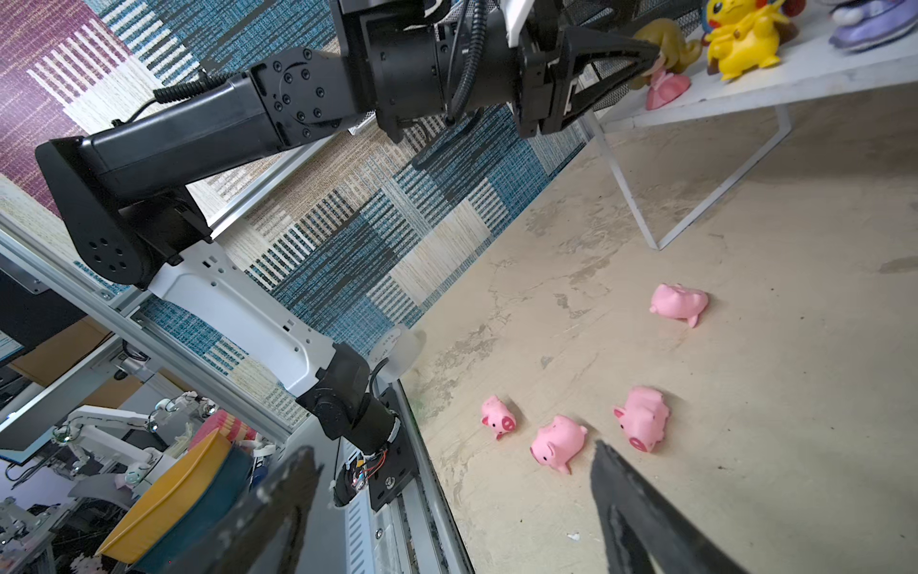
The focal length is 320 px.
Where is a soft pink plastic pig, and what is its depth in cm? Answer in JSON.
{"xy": [559, 441], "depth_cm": 27.5}
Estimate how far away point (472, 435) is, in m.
0.380
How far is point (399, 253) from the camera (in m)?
0.762
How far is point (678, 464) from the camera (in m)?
0.232
